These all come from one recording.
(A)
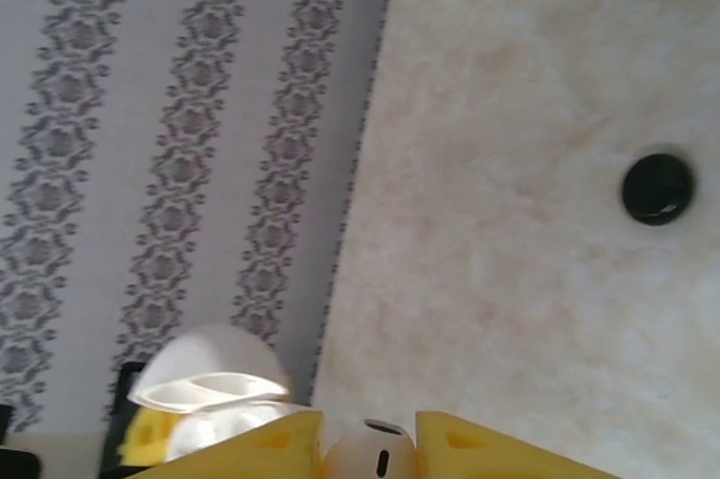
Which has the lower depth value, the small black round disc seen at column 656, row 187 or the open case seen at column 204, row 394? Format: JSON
{"result": "open case"}
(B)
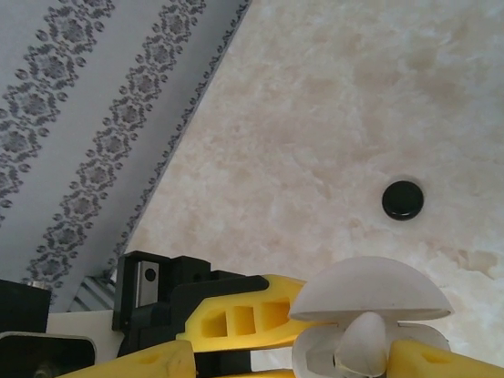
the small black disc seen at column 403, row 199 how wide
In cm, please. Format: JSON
{"result_cm": 4.8}
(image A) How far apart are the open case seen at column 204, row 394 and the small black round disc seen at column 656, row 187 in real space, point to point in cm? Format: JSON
{"result_cm": 33.6}
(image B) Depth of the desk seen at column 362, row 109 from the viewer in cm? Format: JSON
{"result_cm": 50.0}
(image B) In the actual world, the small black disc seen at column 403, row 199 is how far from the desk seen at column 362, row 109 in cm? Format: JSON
{"result_cm": 15.3}
